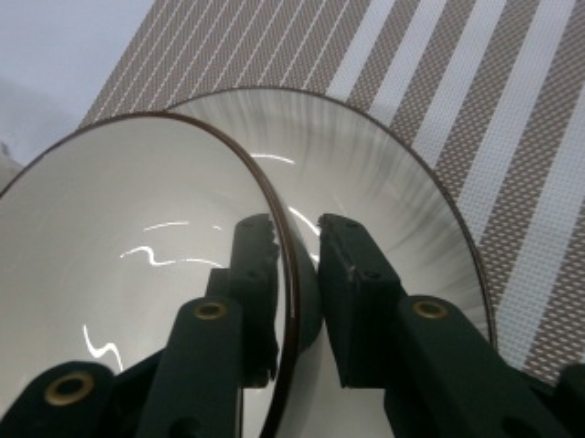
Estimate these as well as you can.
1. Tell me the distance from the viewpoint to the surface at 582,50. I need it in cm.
Estimated at 14.9 cm.
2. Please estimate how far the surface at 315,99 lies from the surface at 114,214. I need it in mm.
About 80 mm, straight-line.
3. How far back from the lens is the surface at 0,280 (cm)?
Looks like 10.3 cm.
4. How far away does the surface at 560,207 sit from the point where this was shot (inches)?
Depth: 5.2 in.
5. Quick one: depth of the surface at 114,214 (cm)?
Looks like 13.1 cm.
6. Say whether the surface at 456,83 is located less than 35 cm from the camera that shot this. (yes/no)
yes
